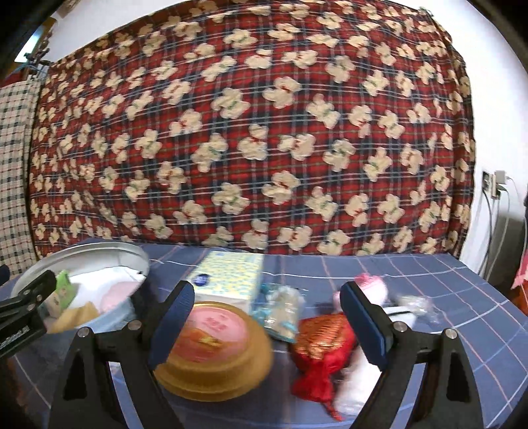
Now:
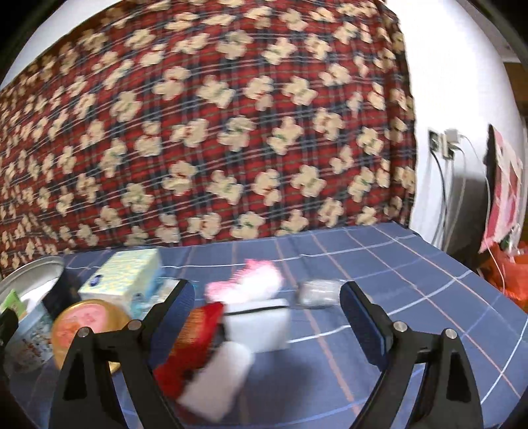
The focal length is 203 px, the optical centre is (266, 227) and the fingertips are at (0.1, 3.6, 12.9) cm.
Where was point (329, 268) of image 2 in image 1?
[409, 288]
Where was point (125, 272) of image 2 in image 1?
[240, 274]
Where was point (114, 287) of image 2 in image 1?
[234, 290]
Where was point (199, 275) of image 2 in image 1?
[298, 284]
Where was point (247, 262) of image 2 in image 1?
[362, 276]
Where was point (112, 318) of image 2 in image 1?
[251, 324]
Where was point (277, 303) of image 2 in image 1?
[405, 308]
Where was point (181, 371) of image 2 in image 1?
[330, 375]
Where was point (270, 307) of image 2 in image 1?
[404, 311]
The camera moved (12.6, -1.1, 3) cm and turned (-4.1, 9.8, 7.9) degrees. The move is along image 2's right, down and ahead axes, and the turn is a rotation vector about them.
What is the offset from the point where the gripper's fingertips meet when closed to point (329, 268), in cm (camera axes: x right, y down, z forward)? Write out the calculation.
Match in image 1: (409, 288)
Lens distortion: too large to triangulate
Depth: about 33.2 cm
Right of the camera: about 10.8 cm
Down from the camera: about 7.0 cm
Offset = (right, down, depth) - fingertips = (10.8, 7.0, 33.2) - (0.1, 3.6, 12.9) = (10.7, 3.4, 20.3) cm
Between the fingers? no
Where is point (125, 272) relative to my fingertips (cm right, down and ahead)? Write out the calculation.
Match in image 1: (240, 274)
Lens distortion: too large to triangulate
Depth: about 22.8 cm
Right of the camera: about -19.7 cm
Down from the camera: about 6.2 cm
Offset = (right, down, depth) - fingertips = (-19.7, 6.2, 22.8) - (0.1, 3.6, 12.9) = (-19.8, 2.6, 9.9) cm
Between the fingers? no
